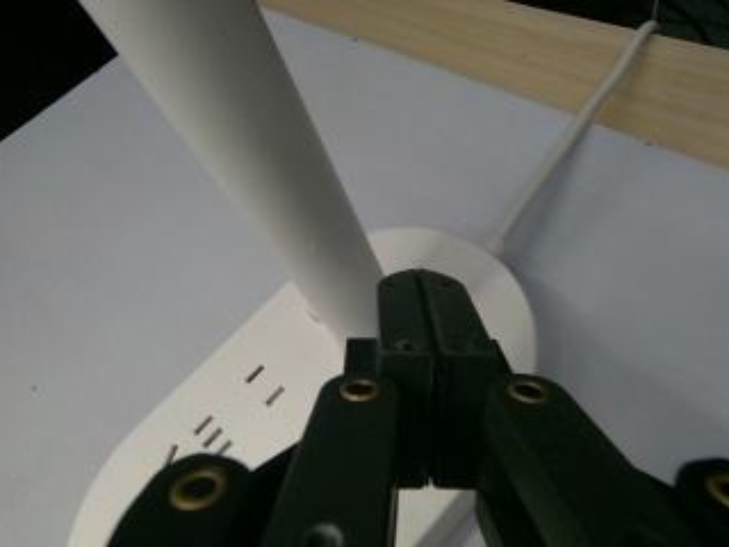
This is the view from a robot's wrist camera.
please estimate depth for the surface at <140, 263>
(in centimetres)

27.0 cm

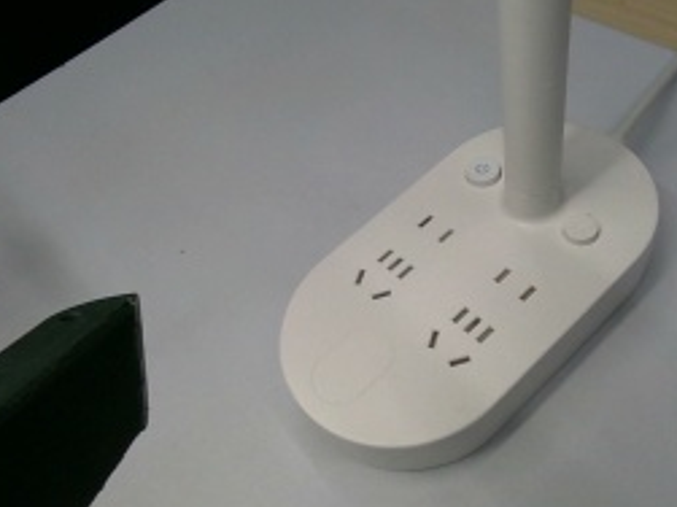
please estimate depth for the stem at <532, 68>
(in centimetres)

18.6 cm

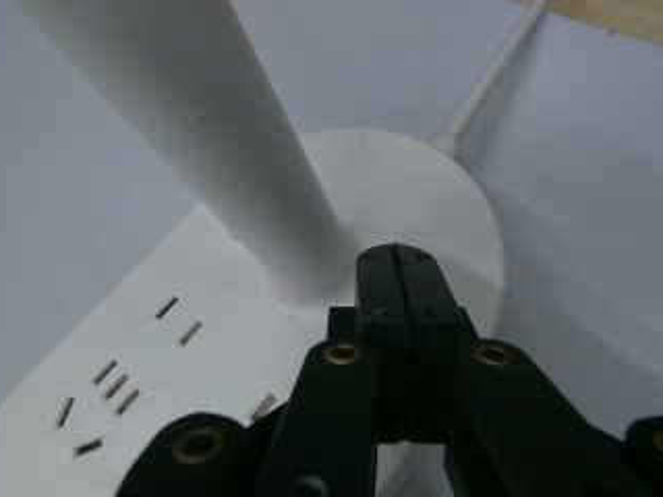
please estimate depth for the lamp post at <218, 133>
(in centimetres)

6.8 cm

